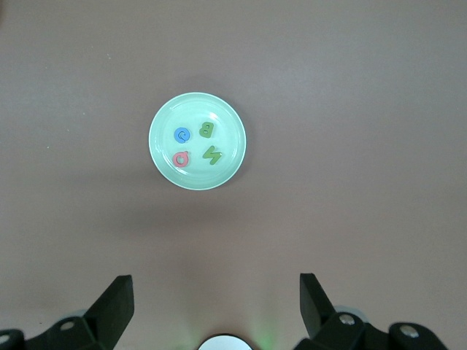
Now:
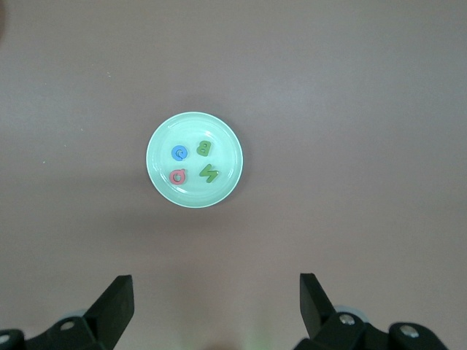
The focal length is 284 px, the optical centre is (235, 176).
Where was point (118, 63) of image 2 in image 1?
[118, 45]
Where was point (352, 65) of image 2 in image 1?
[358, 40]
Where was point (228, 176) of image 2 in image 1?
[232, 158]
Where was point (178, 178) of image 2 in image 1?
[181, 160]
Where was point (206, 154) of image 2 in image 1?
[208, 136]
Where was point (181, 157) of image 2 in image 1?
[184, 139]
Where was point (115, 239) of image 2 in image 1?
[121, 223]
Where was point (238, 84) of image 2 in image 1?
[240, 62]
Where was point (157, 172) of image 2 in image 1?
[160, 154]
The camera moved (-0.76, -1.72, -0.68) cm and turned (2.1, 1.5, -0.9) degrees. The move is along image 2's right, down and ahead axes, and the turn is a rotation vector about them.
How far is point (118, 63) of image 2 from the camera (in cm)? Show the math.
Match in image 1: (118, 45)
Lens distortion: small
Without the rotation = (118, 45) rotated by (-2.1, -1.5, 0.9) degrees = (113, 54)
Shift in y = 54 − 63 = -9 px, too small to triangulate
Depth ≈ 57.3 cm
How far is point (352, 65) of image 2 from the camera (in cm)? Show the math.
Match in image 1: (358, 40)
Lens distortion: small
Without the rotation = (358, 40) rotated by (-2.1, -1.5, 0.9) degrees = (349, 56)
Shift in y = 56 − 65 = -9 px, too small to triangulate
Depth ≈ 56.9 cm
